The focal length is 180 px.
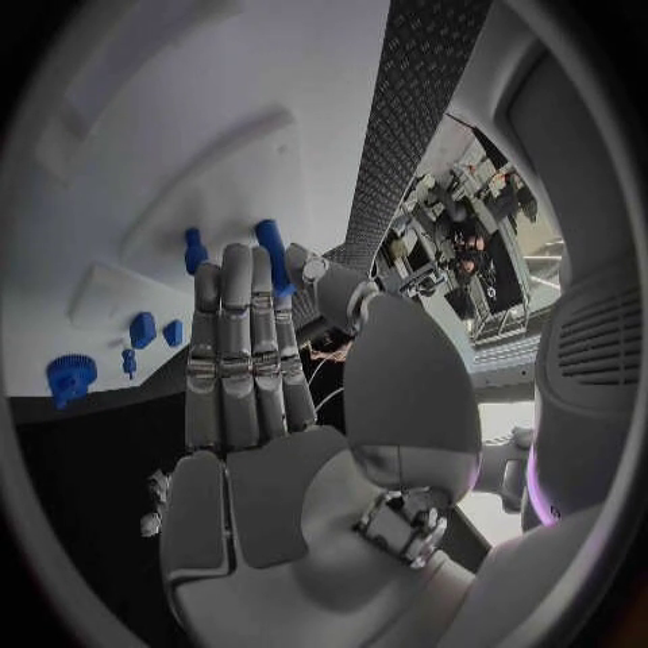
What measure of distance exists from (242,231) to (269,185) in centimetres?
3.3

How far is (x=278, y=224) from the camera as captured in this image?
0.427 feet

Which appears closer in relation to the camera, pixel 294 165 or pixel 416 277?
pixel 294 165

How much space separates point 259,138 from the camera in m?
0.065

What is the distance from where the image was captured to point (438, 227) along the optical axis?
6.260 ft

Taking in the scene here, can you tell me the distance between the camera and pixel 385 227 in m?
0.263

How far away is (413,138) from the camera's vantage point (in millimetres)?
113

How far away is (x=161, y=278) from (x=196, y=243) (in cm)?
4.8

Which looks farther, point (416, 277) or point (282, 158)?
point (416, 277)

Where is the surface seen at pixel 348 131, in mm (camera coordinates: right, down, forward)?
(19, -95, 87)

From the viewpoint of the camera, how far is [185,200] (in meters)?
0.067

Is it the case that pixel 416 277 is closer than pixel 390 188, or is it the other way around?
pixel 390 188

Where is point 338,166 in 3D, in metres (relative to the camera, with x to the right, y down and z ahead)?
(0.014, -0.089, 0.110)

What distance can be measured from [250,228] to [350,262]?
23.2cm

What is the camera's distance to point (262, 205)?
0.103 meters

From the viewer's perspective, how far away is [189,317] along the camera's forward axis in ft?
0.530

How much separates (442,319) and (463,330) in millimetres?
486
